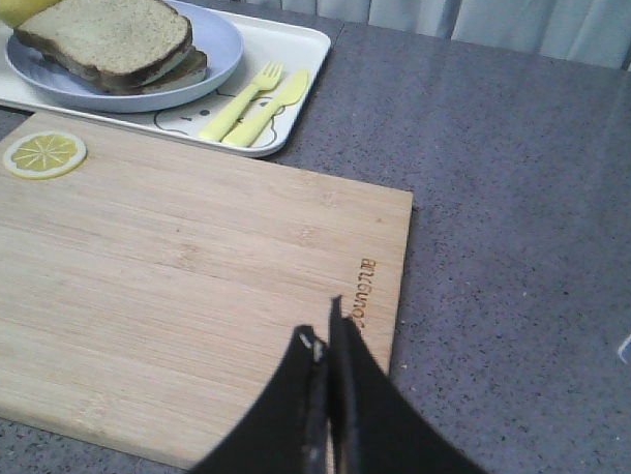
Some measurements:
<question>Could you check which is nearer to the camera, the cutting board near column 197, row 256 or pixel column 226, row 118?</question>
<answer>The cutting board near column 197, row 256.</answer>
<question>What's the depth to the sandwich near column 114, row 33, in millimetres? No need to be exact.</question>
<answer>469 mm.</answer>
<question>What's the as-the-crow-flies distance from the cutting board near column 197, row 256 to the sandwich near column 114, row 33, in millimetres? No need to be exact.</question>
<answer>260 mm.</answer>
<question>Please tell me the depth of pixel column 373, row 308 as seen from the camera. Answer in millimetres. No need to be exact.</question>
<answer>325 mm.</answer>
